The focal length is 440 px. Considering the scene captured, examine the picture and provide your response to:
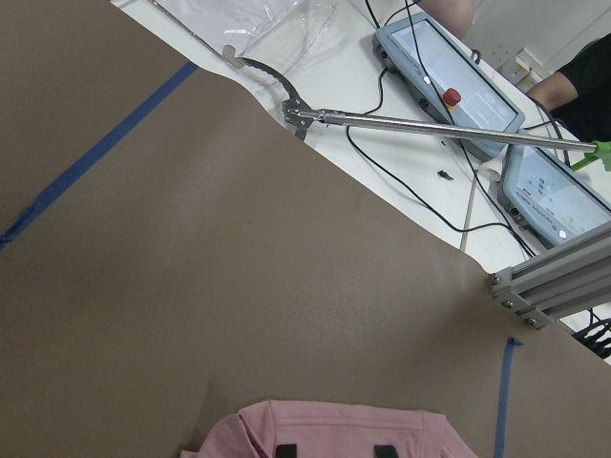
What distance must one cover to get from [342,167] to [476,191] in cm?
26.0

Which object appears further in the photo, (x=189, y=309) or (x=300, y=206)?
(x=300, y=206)

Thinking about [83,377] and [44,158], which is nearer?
[83,377]

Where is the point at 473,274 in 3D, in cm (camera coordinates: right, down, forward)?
(17.2, 4.4, 45.7)

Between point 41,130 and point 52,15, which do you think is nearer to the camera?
point 41,130

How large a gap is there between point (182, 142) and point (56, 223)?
0.118 metres

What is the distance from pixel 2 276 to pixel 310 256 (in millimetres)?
214

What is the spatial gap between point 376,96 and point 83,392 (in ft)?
1.985

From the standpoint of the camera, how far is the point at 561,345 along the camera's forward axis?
0.475 metres

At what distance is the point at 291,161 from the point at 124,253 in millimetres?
175

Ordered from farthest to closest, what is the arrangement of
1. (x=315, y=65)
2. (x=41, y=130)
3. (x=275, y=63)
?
(x=315, y=65)
(x=275, y=63)
(x=41, y=130)

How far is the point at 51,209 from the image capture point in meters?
0.288

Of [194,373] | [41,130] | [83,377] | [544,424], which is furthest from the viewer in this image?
[544,424]

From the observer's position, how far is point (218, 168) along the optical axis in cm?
36.7

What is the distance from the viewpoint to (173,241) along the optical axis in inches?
12.53

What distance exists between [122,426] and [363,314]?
197 millimetres

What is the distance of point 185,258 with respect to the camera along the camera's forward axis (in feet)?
1.041

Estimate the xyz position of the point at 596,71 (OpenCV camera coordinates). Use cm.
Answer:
(70.7, -39.1, 107.5)

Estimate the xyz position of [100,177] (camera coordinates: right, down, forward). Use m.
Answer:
(-0.145, -0.038, 0.315)

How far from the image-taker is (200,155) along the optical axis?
0.365 meters

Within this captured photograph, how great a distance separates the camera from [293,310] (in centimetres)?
33.9

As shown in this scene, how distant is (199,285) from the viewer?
1.026 ft

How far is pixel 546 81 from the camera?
1137mm
